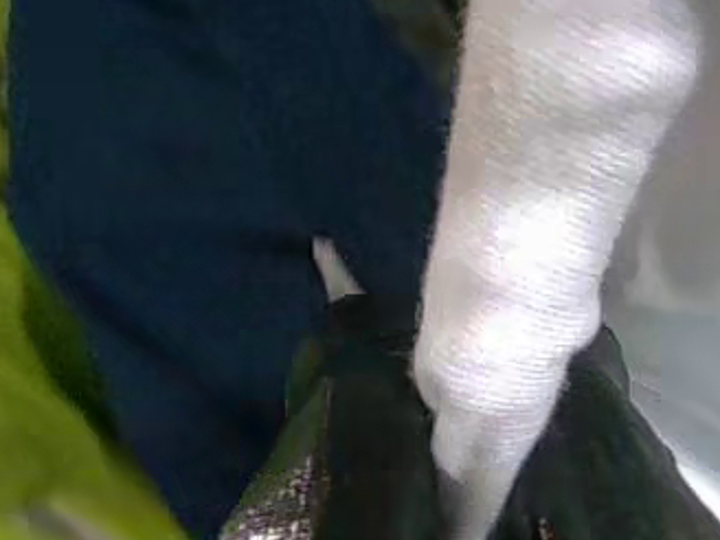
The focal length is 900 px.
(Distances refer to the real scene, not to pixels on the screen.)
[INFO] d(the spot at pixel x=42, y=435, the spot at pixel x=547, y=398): 36.0 cm
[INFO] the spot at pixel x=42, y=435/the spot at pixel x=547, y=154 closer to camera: the spot at pixel x=547, y=154
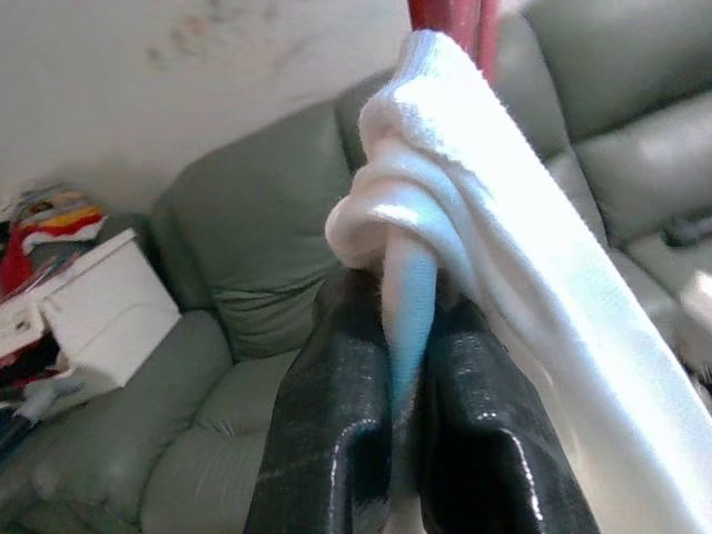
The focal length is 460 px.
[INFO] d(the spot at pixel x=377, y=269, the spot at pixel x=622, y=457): 5.9 cm
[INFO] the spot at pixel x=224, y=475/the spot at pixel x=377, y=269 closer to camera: the spot at pixel x=377, y=269
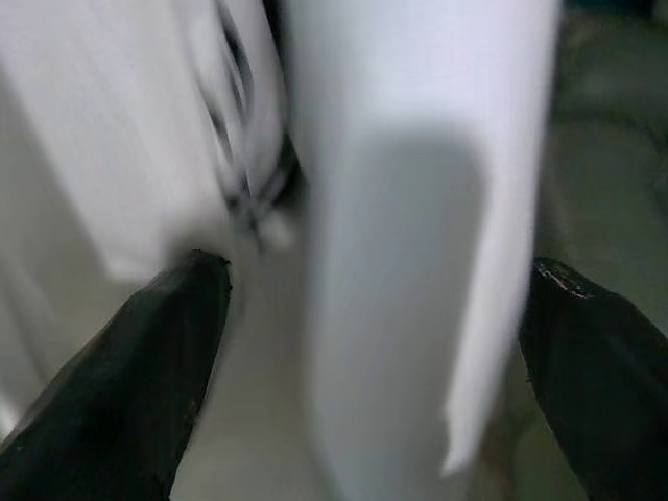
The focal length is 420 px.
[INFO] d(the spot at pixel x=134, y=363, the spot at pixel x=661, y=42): 115.6 cm
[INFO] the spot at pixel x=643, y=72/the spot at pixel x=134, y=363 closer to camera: the spot at pixel x=134, y=363
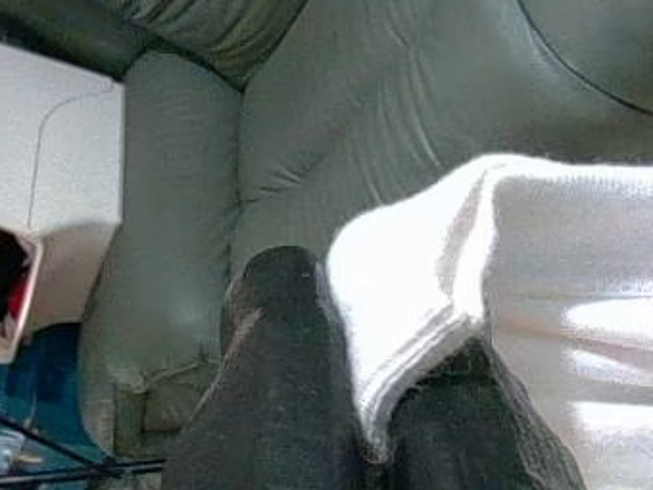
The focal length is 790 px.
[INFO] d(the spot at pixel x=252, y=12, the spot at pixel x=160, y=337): 47.4 cm
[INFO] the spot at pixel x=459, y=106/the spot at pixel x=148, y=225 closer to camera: the spot at pixel x=459, y=106
